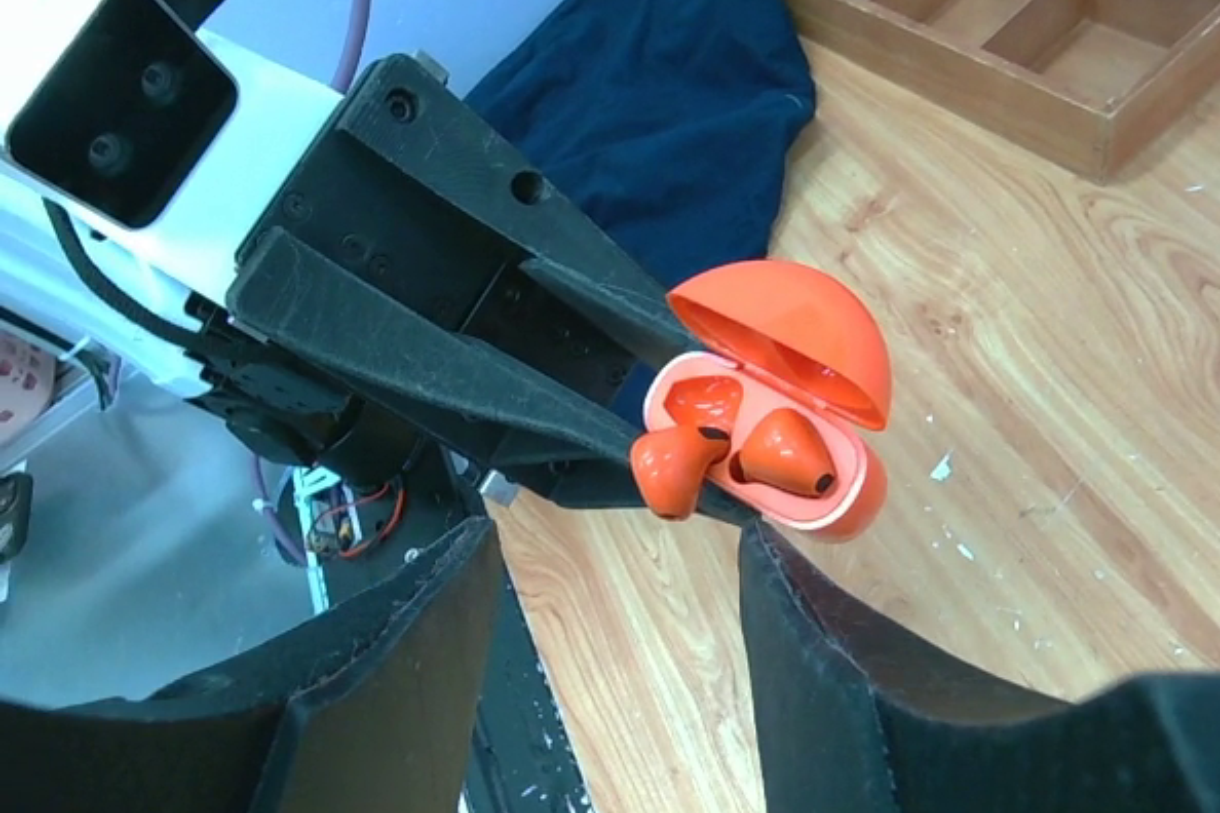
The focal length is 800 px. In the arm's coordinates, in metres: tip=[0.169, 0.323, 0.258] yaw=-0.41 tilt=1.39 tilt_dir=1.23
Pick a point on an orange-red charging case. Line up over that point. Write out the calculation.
Orange-red charging case: pixel (791, 337)
Where the gripper would land: (844, 734)
Offset right in the picture ≈ 0.040 m, after correcting for the viewing angle (in raw pixels, the point is left of the landing spot)
Offset up in the picture ≈ 0.021 m
Picture right, in the arm's axes = (cos(yaw), sin(yaw)) = (cos(-0.41), sin(-0.41)) = (0.917, -0.399)
Picture up, in the arm's axes = (-sin(yaw), cos(yaw)) = (0.399, 0.917)
Move = offset right × picture right + offset up × picture up = 0.040 × (0.917, -0.399) + 0.021 × (0.399, 0.917) = (0.045, 0.003) m
Goal = tip + move = (0.169, 0.323) + (0.045, 0.003) = (0.214, 0.326) m
Distance to move = √(0.045² + 0.003²) = 0.045 m
Already lined up (within 0.02 m)? 0.045 ≥ 0.02, so no
